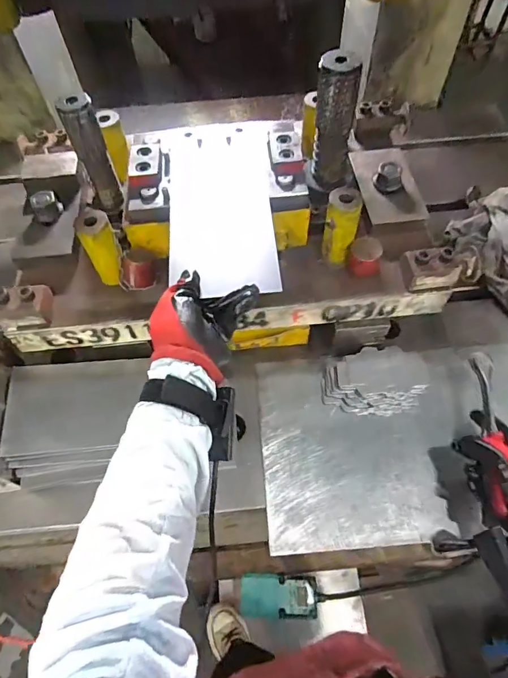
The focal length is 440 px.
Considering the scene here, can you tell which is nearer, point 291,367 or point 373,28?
point 291,367

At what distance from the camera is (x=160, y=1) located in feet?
6.41

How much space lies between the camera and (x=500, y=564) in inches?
16.82

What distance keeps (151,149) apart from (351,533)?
21.80 inches

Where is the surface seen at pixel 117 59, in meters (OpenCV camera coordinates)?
(-0.644, -1.322, 2.063)

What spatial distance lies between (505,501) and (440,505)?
106 mm

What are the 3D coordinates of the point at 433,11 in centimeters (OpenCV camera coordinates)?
(34.1, -62.4, 83.1)

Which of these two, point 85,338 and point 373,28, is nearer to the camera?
point 85,338

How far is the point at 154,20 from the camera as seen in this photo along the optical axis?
6.526 ft

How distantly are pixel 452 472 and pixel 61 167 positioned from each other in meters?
0.69

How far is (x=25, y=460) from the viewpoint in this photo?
1.821 ft

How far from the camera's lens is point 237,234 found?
50.5 centimetres

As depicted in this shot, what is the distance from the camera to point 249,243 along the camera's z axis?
497 millimetres

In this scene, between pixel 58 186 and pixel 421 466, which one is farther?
pixel 58 186

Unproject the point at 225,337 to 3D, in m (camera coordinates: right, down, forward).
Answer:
(-0.030, -0.001, 0.453)

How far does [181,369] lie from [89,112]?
332mm

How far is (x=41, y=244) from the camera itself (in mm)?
591

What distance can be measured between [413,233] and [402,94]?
0.55 m

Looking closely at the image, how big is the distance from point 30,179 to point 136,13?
1.81 m

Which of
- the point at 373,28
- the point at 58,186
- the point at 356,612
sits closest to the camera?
the point at 58,186

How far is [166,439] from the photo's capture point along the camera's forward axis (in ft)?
1.13

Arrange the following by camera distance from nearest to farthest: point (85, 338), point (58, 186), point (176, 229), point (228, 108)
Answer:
point (176, 229), point (85, 338), point (58, 186), point (228, 108)

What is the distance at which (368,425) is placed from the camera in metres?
0.61
